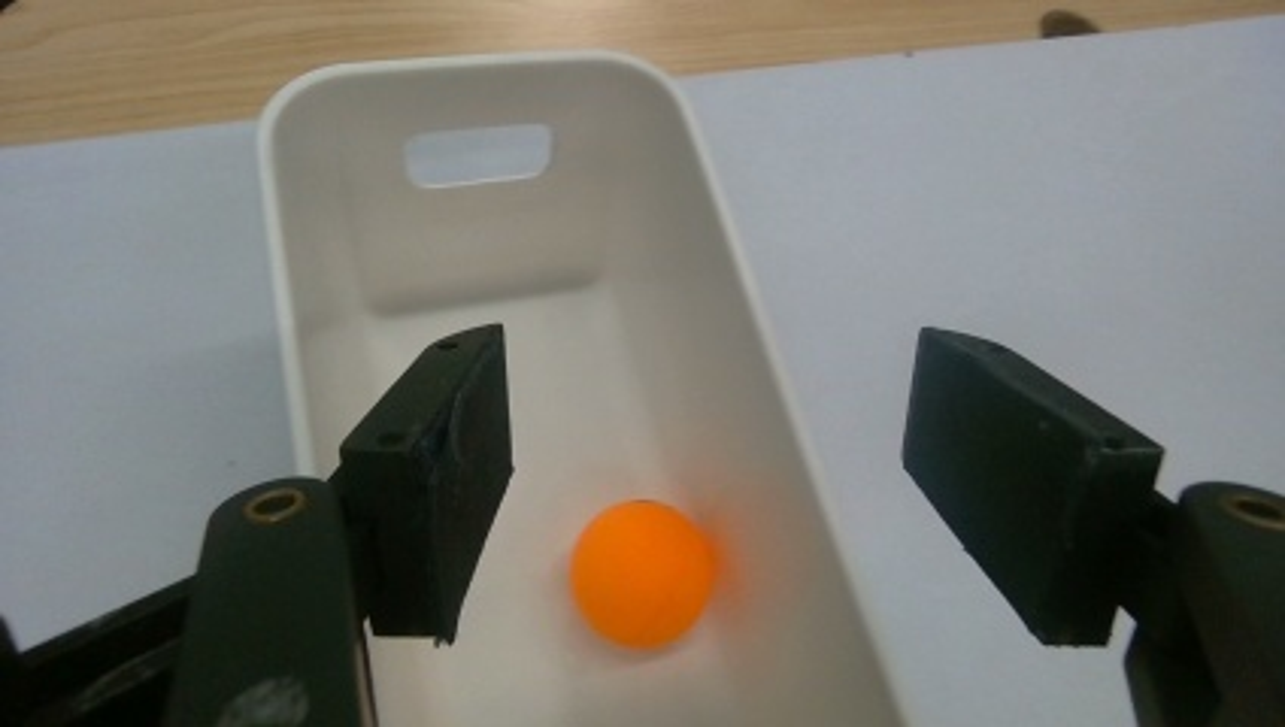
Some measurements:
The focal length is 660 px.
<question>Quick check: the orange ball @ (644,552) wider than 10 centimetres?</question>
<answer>No</answer>
